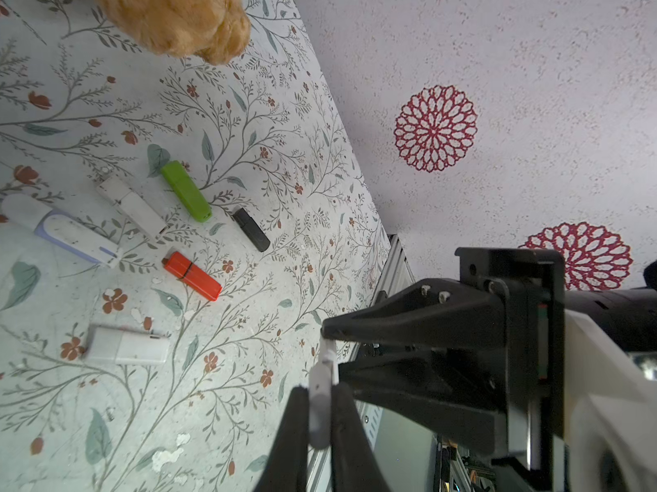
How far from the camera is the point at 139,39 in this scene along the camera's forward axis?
18.9cm

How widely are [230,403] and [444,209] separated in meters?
0.640

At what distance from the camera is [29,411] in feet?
0.542

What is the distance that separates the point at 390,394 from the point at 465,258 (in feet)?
0.274

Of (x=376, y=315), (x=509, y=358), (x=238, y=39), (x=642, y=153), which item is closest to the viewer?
(x=509, y=358)

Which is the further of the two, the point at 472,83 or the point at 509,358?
the point at 472,83

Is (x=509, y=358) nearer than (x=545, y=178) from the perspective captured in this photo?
Yes

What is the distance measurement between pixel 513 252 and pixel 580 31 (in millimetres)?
604

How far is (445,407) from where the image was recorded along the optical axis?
0.394 ft

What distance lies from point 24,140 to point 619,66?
813 millimetres

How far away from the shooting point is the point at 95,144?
0.730 ft

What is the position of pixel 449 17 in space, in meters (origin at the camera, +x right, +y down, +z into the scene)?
(0.232, -0.413, 0.529)

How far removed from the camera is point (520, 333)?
0.381ft

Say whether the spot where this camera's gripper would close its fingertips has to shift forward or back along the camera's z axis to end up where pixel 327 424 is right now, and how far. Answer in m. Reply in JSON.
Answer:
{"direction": "back", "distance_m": 0.021}

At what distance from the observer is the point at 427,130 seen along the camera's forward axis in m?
0.639

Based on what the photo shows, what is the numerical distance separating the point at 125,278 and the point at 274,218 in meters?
0.190

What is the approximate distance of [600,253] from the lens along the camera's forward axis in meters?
0.646

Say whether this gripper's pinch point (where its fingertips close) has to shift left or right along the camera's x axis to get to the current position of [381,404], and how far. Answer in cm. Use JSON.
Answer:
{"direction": "right", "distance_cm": 2.6}

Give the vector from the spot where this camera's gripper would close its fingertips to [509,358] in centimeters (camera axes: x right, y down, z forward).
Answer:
(7.6, -0.5, 2.1)

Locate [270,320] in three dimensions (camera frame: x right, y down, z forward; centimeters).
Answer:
(-7.1, 8.5, 33.5)

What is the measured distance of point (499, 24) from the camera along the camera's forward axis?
51.0 cm

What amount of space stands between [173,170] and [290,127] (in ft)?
0.768

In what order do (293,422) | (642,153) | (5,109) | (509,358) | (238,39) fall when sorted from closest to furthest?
1. (293,422)
2. (509,358)
3. (5,109)
4. (238,39)
5. (642,153)

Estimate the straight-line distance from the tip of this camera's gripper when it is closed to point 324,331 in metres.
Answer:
0.052

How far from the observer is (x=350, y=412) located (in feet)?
0.237

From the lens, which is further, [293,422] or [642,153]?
[642,153]

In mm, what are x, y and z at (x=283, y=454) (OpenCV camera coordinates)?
(-10, 45, 64)
